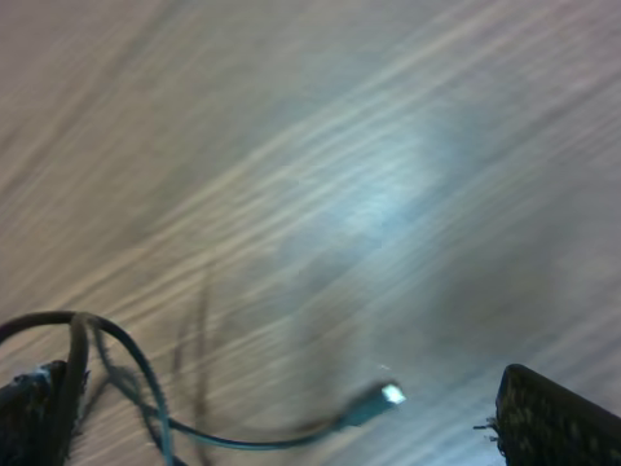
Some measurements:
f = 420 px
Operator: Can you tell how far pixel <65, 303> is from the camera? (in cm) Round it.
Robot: 28 cm
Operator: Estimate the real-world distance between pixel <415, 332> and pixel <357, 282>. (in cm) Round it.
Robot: 4 cm
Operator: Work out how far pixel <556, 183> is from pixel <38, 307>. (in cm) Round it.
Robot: 33 cm
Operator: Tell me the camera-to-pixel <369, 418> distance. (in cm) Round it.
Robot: 23 cm
